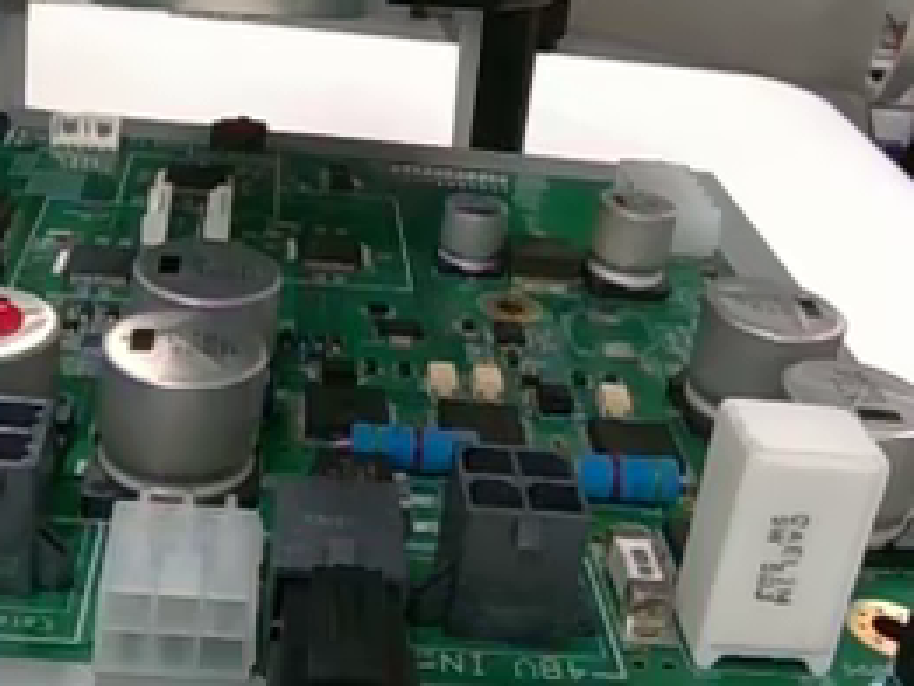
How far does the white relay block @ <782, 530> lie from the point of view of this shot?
Around 12.2 centimetres.
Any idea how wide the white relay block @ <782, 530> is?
Around 1.5 centimetres.
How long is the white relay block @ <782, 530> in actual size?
Around 2.4 centimetres.
